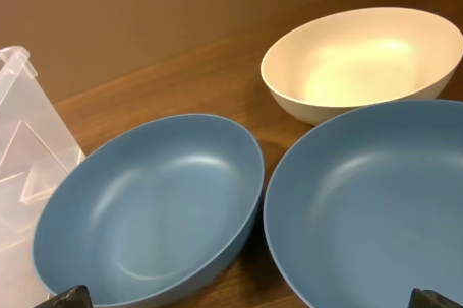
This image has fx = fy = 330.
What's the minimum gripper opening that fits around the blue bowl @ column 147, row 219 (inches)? Approx. 7.5 inches
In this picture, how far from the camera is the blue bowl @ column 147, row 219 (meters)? Approx. 0.315 meters
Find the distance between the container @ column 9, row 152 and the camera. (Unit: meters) Approx. 0.278 meters
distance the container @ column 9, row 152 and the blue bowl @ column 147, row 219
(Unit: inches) Approx. 5.0 inches
